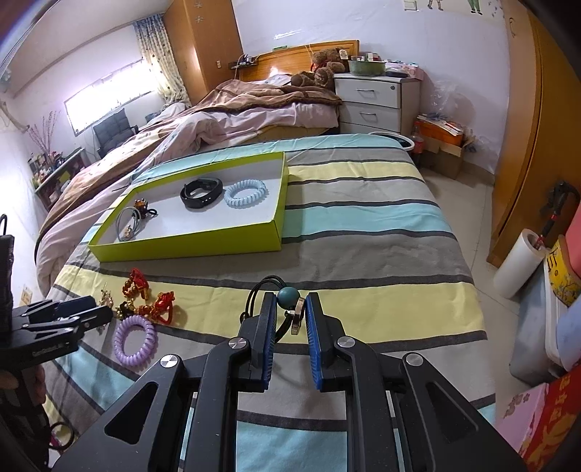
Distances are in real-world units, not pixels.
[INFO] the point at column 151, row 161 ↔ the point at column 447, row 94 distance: 159.0 cm.
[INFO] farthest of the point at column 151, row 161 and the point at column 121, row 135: The point at column 121, row 135.
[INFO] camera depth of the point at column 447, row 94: 86.4 cm.
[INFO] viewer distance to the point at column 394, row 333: 13.0 cm.
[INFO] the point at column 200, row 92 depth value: 194.6 cm.
